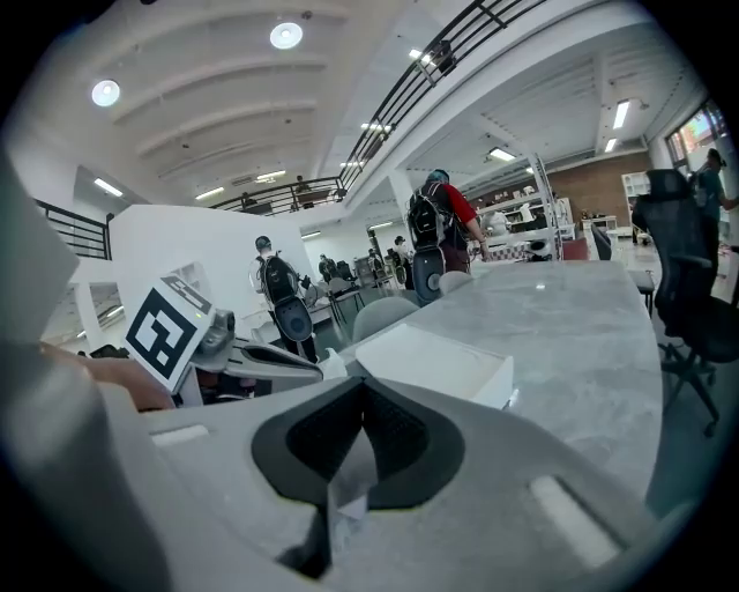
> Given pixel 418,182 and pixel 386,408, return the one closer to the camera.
Comparing how far pixel 418,182 and pixel 386,408 are from the camera, the nearer is pixel 386,408.
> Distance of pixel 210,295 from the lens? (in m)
Pixel 210,295 is at a depth of 2.32 meters.
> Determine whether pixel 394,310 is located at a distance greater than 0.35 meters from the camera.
yes
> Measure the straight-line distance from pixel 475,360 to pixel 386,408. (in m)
In the real scene, pixel 475,360 and pixel 386,408 are separated by 0.21 meters, point to point.
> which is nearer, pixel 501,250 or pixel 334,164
Between pixel 501,250 and pixel 334,164, the one more in the foreground is pixel 501,250.
